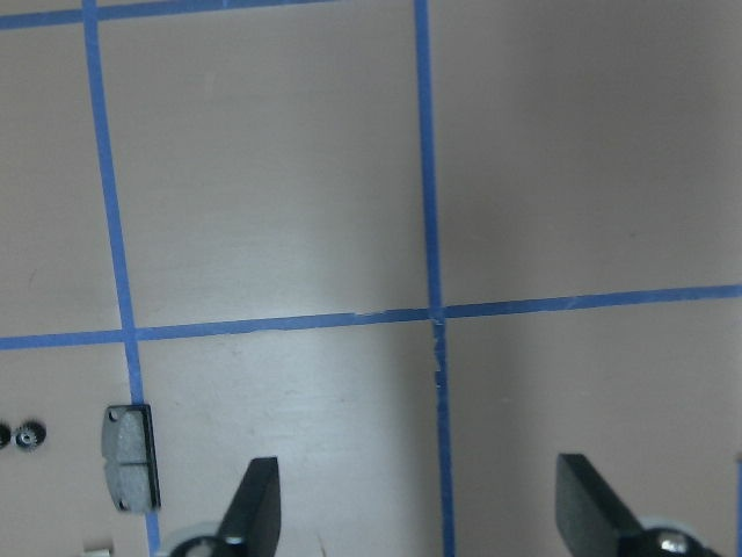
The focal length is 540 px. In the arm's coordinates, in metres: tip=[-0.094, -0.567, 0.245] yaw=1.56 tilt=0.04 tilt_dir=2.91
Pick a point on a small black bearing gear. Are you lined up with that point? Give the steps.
Small black bearing gear: pixel (29, 435)
Where the gripper would land: (389, 330)
Offset right in the picture ≈ -0.284 m
Offset up in the picture ≈ -0.077 m
Picture right, in the arm's axes = (cos(yaw), sin(yaw)) = (cos(1.56), sin(1.56)) = (0.011, 1.000)
Picture up, in the arm's axes = (-sin(yaw), cos(yaw)) = (-1.000, 0.011)
Move = offset right * picture right + offset up * picture up = -0.284 * (0.011, 1.000) + (-0.077) * (-1.000, 0.011) = (0.074, -0.285) m
New position = tip + move = (-0.094, -0.567) + (0.074, -0.285) = (-0.020, -0.852) m
Length of the move = sqrt(0.074^2 + (-0.285)^2) = 0.294 m
Lined up (within 0.02 m)? 0.294 >= 0.02, so no
